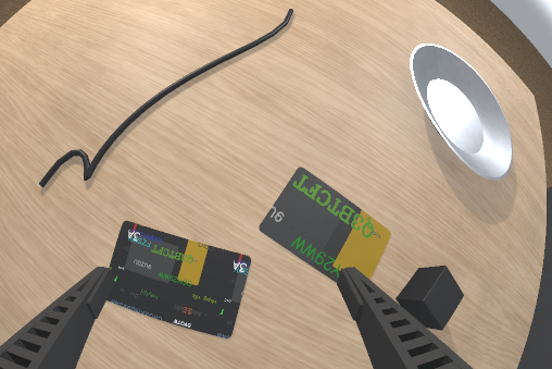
> How far sideways must you move the gripper to be aligned with the plate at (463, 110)? (Unit: centimeters)
25.7 right
> Exercise: find the lateral displacement from the fingertips to the cube. (Unit: centimeters)
12.9 right
> how much to nudge the hand left or right for the card at (177, 280)
(Unit: centimeters)
3.1 left
> Hey, is the hand aimed at the card at (324, 228) to within about 3 cm?
No.
> Tell me how to nudge the arm so it's aiming right at point (45, 47). (Unit: centimeters)
19.4 left; 13.1 up
